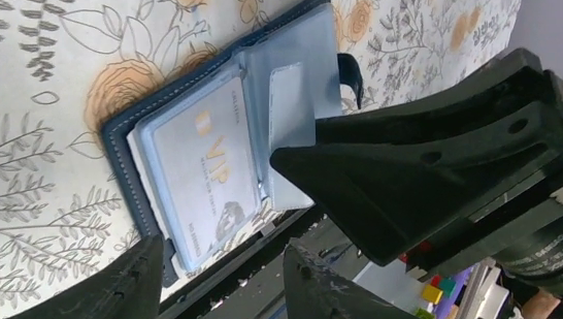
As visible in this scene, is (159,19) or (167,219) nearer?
(159,19)

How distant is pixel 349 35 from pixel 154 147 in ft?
0.57

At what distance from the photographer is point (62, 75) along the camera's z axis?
0.490ft

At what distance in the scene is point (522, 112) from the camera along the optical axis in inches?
7.11

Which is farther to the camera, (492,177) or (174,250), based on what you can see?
(174,250)

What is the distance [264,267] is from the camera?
31.3cm

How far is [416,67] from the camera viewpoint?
0.42 meters

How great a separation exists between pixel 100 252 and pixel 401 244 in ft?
0.46

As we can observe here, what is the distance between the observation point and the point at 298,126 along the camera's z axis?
247mm

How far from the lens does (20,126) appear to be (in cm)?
14.1

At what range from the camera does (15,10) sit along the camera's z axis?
0.13 metres

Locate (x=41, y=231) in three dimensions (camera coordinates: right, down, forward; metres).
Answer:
(-0.092, 0.028, 0.159)

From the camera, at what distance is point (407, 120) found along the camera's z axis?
0.23 m

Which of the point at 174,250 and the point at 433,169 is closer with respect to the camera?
the point at 433,169

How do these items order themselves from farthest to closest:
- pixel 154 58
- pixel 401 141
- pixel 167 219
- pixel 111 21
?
pixel 401 141 > pixel 167 219 > pixel 154 58 > pixel 111 21

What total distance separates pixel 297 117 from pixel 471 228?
0.10 meters

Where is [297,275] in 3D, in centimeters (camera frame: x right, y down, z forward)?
(0.4, 3.1, 11.7)

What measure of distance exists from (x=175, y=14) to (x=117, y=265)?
11.5 centimetres

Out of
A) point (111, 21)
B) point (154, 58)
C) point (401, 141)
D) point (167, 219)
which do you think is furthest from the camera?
point (401, 141)

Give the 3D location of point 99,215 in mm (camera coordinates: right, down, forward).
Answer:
(-78, 24, 180)

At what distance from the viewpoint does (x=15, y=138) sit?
142 mm
